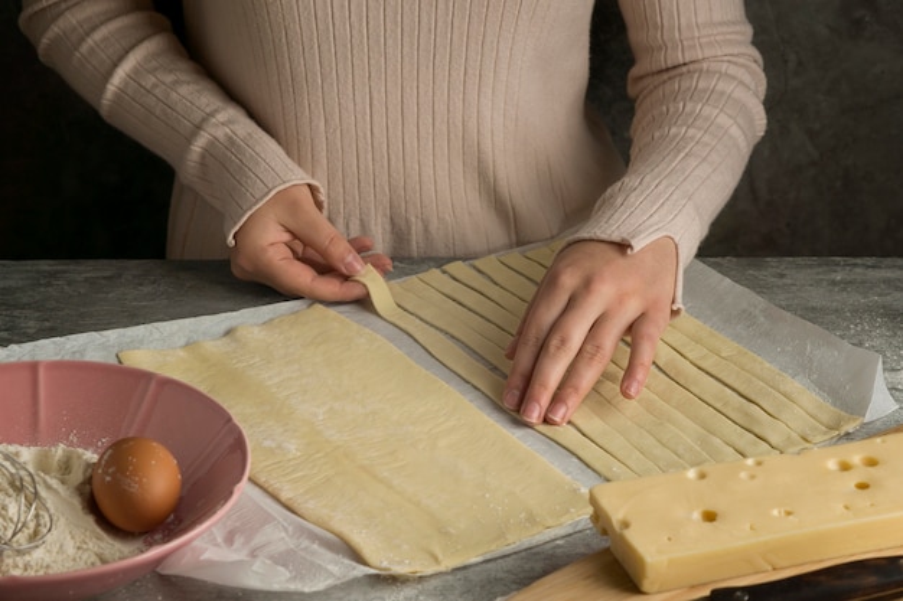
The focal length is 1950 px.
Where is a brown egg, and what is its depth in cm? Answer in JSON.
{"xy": [136, 483], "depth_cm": 95.7}
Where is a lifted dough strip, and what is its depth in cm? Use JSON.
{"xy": [482, 375], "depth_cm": 117.4}
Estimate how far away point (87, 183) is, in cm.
167.4
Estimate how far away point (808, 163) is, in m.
1.678
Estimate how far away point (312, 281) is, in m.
1.255
